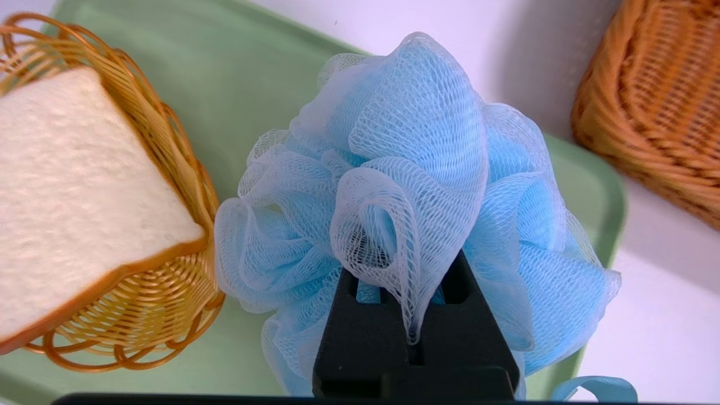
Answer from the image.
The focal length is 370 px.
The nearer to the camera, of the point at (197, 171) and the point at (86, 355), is the point at (197, 171).
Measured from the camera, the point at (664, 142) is 16.0 cm away.
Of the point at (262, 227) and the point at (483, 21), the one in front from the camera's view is the point at (262, 227).
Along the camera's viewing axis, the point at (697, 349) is 23.8 cm out.
